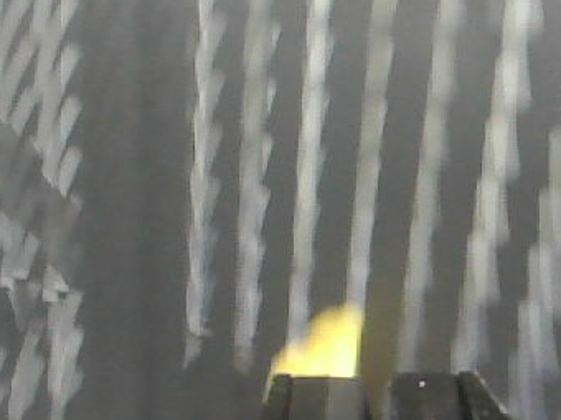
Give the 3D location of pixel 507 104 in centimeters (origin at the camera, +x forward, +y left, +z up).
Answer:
(21.0, -6.0, 2.8)

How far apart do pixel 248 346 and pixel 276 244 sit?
0.122 feet

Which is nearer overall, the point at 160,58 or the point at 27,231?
the point at 160,58

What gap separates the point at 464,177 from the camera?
0.220 meters

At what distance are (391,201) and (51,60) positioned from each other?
0.401ft

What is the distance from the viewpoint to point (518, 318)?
8.71 inches

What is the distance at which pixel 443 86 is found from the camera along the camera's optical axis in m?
0.217

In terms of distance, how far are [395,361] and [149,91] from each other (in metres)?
0.113

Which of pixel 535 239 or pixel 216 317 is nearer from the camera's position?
pixel 535 239

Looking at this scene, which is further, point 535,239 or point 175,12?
point 175,12

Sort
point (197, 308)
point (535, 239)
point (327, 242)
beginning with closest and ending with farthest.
point (535, 239) → point (327, 242) → point (197, 308)

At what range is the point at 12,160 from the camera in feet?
0.960

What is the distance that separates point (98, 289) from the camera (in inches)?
11.32

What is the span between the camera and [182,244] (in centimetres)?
26.8

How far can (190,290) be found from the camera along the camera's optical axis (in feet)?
0.888

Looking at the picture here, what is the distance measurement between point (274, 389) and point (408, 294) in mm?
134

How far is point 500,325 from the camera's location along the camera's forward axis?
0.224 metres

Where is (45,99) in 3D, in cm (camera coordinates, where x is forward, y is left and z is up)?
(28.0, 7.6, 3.6)

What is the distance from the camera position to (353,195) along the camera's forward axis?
23.6cm

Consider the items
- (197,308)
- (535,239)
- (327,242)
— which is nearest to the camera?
(535,239)

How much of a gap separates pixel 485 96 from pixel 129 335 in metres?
0.147

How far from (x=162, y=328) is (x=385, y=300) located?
3.21 inches

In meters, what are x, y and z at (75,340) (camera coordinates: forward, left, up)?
(0.297, 0.071, -0.046)
